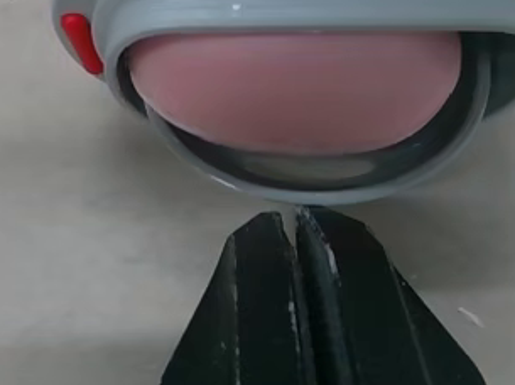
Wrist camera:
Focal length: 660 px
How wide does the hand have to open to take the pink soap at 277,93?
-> 15 millimeters
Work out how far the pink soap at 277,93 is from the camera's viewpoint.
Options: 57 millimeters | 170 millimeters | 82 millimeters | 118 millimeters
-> 82 millimeters
